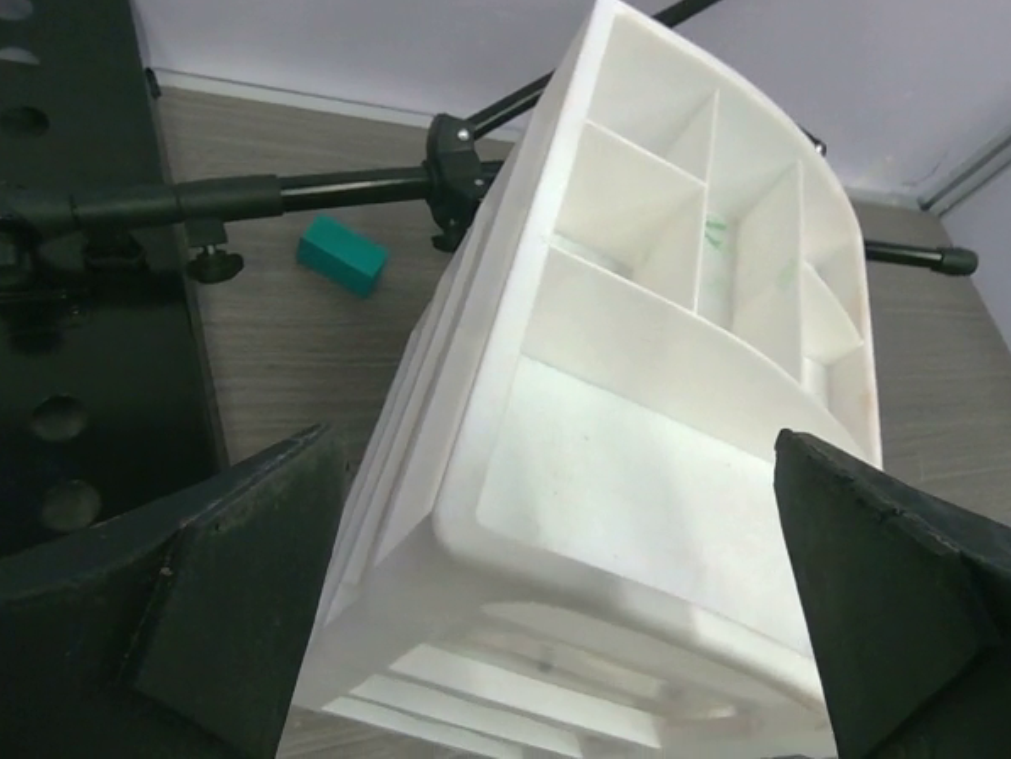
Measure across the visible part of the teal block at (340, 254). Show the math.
Real size ≈ 5.1 cm
Edges: (304, 235), (379, 275)
Size in pixels = sqrt((379 - 304)^2 + (275 - 235)^2) = 85 px
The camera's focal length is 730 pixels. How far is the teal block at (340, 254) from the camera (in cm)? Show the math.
Depth = focal length * real size / size in pixels = 730 * 5.1 / 85 = 43.8 cm
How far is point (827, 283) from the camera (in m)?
0.326
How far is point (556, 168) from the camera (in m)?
0.217
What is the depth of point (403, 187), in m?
0.398
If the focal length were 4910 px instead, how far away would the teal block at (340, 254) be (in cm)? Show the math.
Depth = focal length * real size / size in pixels = 4910 * 5.1 / 85 = 294.6 cm
